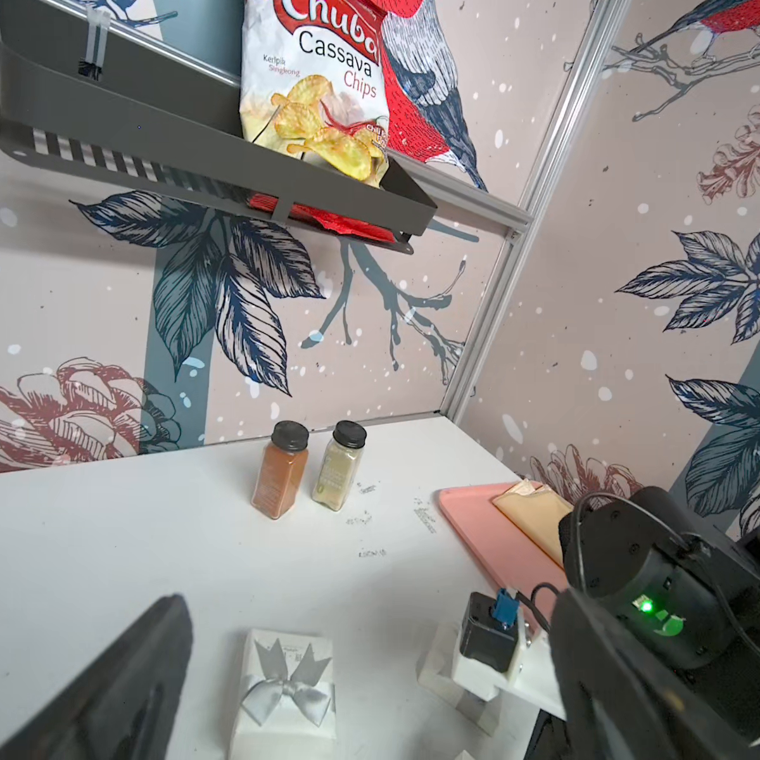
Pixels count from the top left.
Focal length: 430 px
Input: To point the jaws dead-on at the silver bow, how much should they move horizontally and vertically in the gripper's frame? [millimeters]
Output: Left: 54mm, down: 258mm
Input: Approach-axis distance from fingertips to the silver bow, please. [millimeters]
Output: 127mm
